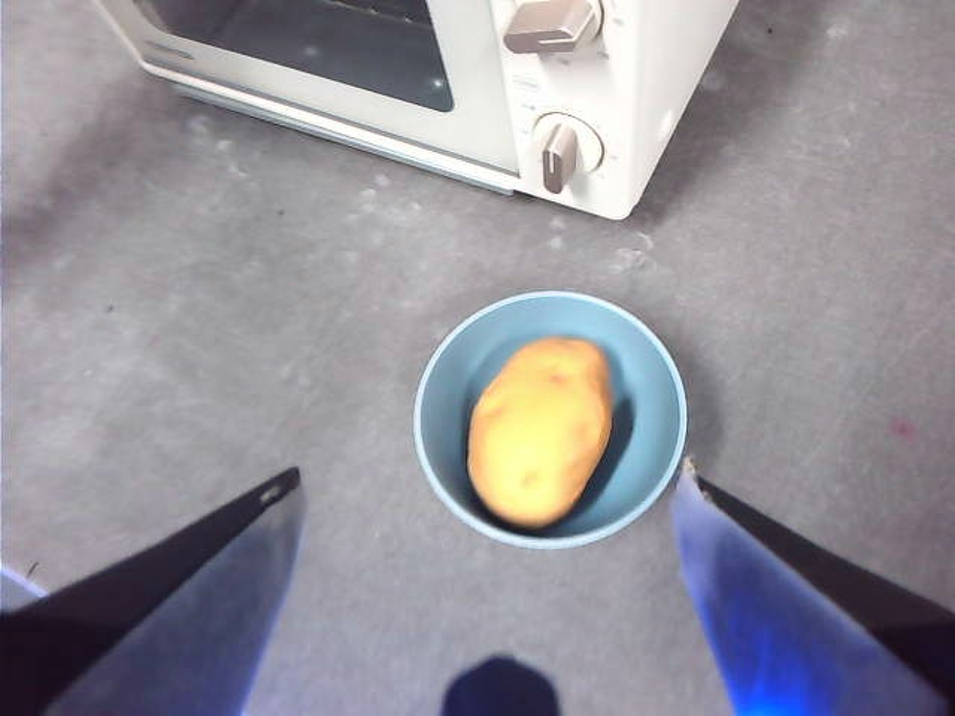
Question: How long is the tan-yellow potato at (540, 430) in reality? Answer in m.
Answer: 0.093

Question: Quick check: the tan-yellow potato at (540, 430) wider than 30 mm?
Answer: yes

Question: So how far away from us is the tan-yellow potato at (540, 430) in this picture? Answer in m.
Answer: 0.294

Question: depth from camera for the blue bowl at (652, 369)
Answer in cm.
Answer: 31.5

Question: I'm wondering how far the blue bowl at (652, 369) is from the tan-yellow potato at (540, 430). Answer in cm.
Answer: 6.4

